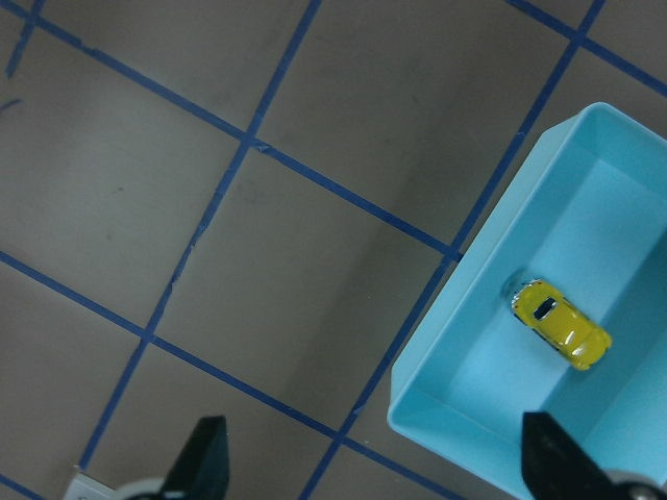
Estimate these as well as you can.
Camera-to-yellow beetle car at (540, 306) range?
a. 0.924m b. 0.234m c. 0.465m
c
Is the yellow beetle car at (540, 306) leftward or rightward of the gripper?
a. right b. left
a
